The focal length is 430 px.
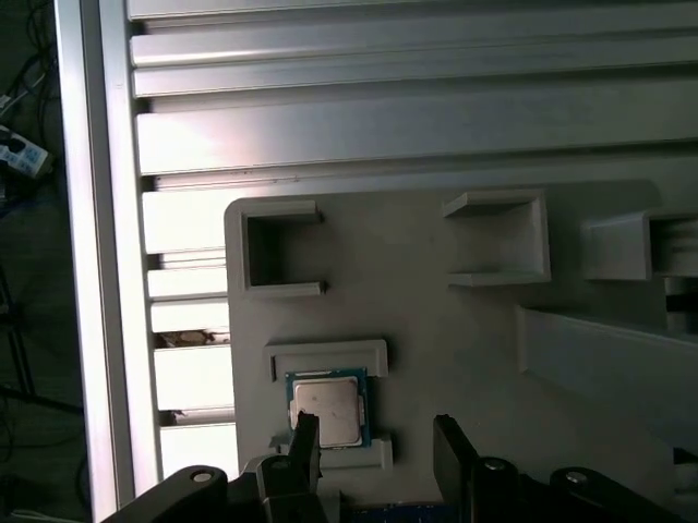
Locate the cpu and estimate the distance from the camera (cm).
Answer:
(327, 409), 19.8 cm

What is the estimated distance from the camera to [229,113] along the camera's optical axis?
0.714ft

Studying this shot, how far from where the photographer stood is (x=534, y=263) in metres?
0.179

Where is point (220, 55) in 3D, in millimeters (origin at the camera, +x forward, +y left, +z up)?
(218, 65, 108)

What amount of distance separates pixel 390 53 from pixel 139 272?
0.557ft

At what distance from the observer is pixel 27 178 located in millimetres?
1029

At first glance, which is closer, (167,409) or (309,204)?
(309,204)

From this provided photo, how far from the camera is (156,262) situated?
22.0cm

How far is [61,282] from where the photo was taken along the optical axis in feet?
3.437

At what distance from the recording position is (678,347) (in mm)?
111

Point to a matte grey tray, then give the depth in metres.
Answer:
(458, 338), 0.213 metres

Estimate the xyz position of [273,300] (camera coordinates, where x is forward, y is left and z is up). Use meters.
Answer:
(0.210, 0.037, -0.016)

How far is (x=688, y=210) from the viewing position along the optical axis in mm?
176

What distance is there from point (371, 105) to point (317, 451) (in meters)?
0.164

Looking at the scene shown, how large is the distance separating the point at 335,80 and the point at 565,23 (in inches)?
4.82

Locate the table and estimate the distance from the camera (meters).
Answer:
[382,97], 0.219 meters

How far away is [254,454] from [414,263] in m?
0.123

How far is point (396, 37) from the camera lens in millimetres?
219

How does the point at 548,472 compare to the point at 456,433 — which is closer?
the point at 456,433

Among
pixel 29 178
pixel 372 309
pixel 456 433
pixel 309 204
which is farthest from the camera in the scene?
pixel 29 178
